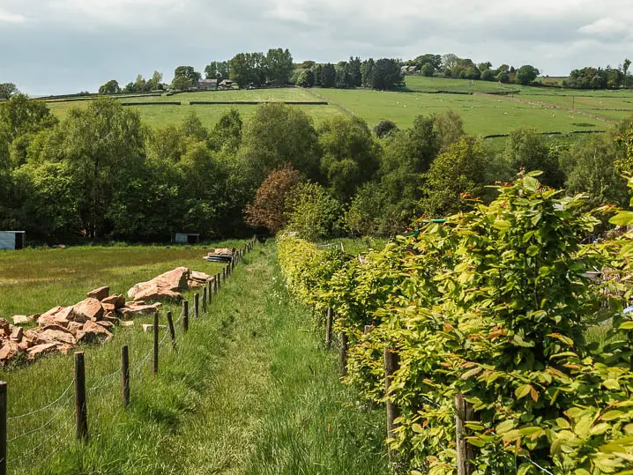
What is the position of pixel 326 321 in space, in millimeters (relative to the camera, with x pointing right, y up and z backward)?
(211, -1844, -13861)

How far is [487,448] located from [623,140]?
3213 centimetres

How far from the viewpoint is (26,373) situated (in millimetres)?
13069

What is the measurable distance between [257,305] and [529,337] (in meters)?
19.7

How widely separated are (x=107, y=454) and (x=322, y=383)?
327 cm

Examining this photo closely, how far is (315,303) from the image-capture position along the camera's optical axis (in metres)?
13.6

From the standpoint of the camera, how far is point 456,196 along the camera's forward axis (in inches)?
2774

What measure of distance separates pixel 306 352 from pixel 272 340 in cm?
346

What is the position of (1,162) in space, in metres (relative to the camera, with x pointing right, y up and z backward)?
(-36.86, 8.75, -70.87)

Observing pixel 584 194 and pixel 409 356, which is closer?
pixel 584 194

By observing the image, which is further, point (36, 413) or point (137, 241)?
point (137, 241)

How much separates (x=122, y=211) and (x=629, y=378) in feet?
235

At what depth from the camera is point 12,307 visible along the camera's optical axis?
23.4 meters

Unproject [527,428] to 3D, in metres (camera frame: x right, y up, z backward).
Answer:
(1.07, -0.97, -3.26)

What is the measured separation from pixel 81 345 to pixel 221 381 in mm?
5388

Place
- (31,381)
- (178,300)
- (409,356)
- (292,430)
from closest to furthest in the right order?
(409,356), (292,430), (31,381), (178,300)

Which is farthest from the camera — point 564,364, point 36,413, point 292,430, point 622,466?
point 36,413

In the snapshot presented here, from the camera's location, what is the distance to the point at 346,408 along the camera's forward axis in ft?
27.8

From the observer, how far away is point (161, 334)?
54.9 feet

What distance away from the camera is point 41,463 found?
23.9ft

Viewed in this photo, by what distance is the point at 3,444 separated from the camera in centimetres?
633

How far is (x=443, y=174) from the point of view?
73857 millimetres

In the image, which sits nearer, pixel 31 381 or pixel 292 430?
pixel 292 430
